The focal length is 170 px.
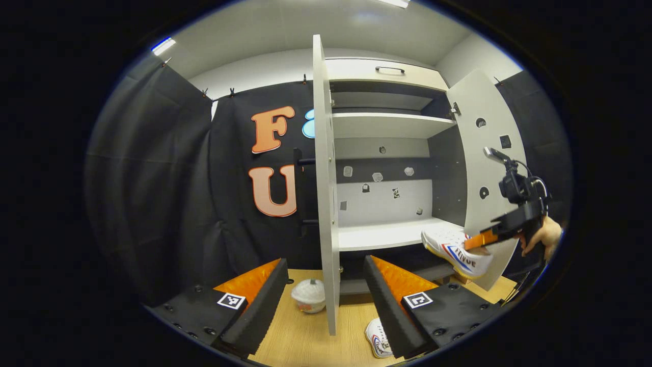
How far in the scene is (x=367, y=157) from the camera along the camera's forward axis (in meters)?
0.69

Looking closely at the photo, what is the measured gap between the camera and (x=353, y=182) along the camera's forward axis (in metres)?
0.70

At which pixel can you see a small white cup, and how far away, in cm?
(308, 294), 45.7 cm

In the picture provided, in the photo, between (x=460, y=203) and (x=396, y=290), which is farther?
(x=460, y=203)

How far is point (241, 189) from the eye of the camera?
862mm

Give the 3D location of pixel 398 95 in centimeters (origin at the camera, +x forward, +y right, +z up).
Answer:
(56.3, 32.0, 44.8)

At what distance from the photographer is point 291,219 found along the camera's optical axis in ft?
2.76

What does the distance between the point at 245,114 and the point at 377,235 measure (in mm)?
1097

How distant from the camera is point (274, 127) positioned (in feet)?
2.89

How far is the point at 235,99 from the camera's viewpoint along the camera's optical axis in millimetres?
937

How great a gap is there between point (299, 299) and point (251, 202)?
64.3 cm

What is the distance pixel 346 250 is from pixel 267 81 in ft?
4.81

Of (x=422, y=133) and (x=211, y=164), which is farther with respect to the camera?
(x=211, y=164)

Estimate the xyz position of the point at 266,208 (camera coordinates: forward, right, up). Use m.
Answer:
(0.856, -0.326, -0.144)

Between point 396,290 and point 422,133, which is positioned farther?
point 422,133

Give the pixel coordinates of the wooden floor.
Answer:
[300,336]

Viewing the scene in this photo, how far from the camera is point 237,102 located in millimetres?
929

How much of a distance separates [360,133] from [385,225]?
0.45 m

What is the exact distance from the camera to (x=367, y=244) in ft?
1.45
